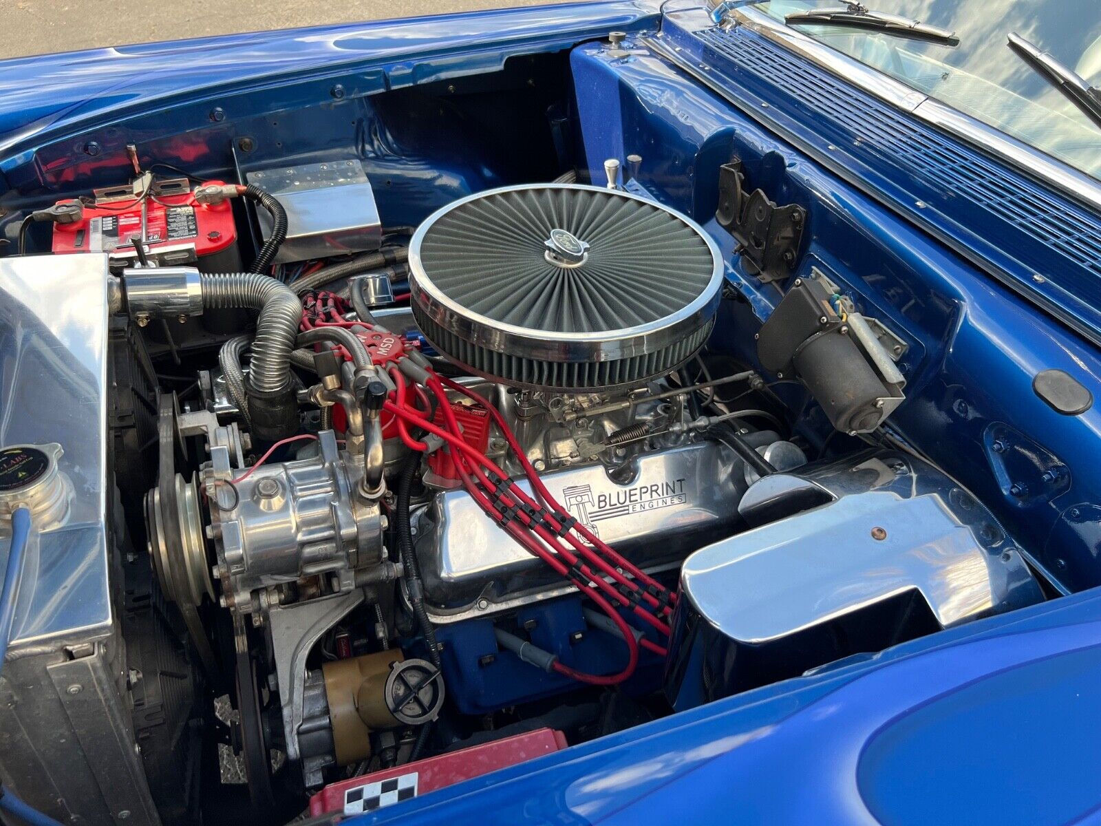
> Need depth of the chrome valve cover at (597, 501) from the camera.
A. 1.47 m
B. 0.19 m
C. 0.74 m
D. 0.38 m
A. 1.47 m
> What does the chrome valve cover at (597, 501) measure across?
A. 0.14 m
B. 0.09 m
A. 0.14 m
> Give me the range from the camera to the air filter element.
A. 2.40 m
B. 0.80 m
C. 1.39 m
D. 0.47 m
C. 1.39 m
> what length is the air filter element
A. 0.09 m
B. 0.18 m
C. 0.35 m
C. 0.35 m
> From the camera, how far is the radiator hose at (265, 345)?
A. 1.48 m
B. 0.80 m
A. 1.48 m
